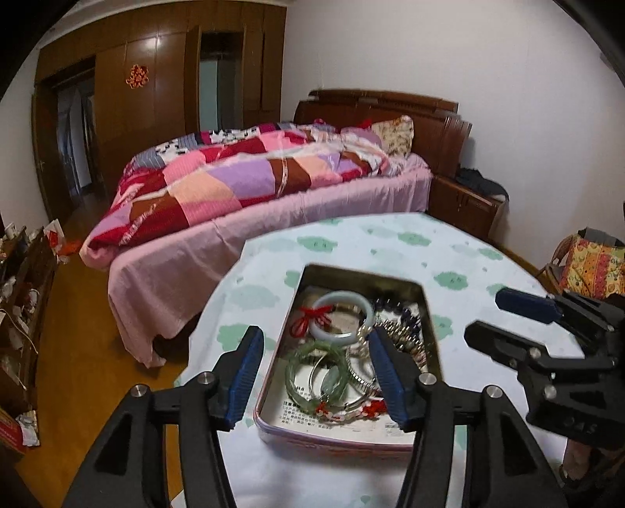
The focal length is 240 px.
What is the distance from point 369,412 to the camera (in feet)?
0.59

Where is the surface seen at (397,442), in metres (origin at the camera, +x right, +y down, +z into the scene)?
(0.071, 0.149, 0.159)

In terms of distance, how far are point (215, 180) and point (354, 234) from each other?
1.992 ft

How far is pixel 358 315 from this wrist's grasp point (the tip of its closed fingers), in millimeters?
160

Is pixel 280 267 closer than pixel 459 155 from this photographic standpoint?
Yes

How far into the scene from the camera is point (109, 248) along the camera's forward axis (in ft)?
1.84

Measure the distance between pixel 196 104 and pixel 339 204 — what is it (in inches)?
94.80

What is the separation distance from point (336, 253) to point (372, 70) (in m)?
2.40

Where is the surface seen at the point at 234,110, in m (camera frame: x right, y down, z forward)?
(-1.097, -2.160, 2.615)

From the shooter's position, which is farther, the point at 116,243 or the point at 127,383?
the point at 127,383

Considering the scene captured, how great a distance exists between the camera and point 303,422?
0.560 feet

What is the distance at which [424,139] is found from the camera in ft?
4.89

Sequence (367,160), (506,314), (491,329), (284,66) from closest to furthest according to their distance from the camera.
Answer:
1. (491,329)
2. (506,314)
3. (367,160)
4. (284,66)

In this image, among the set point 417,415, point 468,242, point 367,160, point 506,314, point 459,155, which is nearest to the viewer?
point 417,415

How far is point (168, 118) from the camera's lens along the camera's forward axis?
81.99 inches

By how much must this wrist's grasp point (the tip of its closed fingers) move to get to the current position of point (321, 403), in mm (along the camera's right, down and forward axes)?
(5, 73, 41)

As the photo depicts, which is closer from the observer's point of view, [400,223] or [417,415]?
[417,415]

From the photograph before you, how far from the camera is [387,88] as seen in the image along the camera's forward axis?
1706 millimetres

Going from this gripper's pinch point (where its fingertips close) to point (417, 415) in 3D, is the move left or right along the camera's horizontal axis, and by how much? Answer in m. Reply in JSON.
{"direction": "right", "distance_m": 0.033}

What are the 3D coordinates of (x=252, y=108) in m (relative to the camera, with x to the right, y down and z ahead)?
(-0.857, -2.202, 2.667)

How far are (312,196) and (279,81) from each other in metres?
3.00

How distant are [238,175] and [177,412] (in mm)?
889

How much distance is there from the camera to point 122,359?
749 millimetres

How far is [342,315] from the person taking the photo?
0.28m

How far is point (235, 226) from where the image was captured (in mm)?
779

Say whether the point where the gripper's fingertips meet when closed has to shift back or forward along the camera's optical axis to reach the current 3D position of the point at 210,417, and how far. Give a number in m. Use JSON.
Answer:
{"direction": "back", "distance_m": 0.071}

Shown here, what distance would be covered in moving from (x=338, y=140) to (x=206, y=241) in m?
1.19
